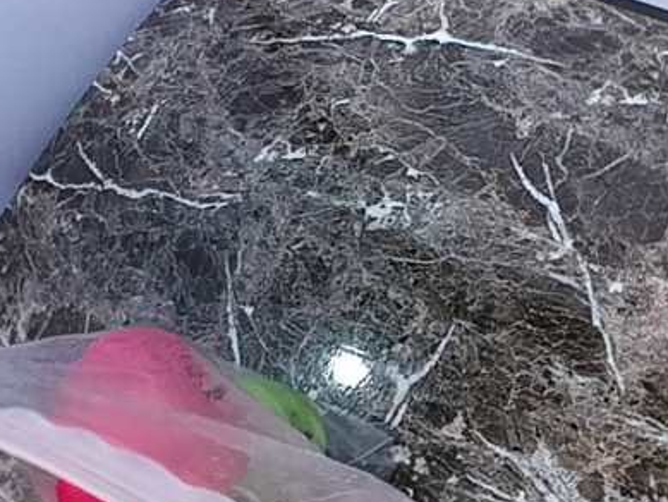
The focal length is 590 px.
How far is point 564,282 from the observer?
1.076 ft

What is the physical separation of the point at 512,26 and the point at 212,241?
0.284 metres

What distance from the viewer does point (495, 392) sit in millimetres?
316

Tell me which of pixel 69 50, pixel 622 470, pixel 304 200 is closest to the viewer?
pixel 622 470

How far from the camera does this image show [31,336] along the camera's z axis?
470mm

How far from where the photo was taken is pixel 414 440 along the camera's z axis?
32.1cm

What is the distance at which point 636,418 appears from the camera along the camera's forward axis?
28.1 centimetres

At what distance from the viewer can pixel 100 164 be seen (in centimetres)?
52.8

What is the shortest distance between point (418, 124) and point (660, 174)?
0.172 m

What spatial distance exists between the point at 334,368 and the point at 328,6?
331mm

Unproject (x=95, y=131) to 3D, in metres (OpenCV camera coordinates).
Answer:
(-0.240, -0.122, 0.554)

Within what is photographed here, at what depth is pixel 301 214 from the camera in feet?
1.363

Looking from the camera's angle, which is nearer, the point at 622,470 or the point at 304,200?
the point at 622,470

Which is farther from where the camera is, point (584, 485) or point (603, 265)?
point (603, 265)

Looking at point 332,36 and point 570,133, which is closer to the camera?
point 570,133

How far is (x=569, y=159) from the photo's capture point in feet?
1.183

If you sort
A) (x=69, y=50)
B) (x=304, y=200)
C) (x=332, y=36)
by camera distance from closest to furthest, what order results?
(x=304, y=200) < (x=332, y=36) < (x=69, y=50)

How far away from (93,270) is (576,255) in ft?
1.230

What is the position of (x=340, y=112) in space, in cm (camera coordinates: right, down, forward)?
(0.4, -10.6, 44.4)

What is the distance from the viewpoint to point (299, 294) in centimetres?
38.8

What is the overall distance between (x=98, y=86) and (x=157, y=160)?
16.7cm

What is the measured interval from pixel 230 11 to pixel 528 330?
1.407ft

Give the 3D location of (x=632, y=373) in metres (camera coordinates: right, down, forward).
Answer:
(0.165, 0.066, 0.291)
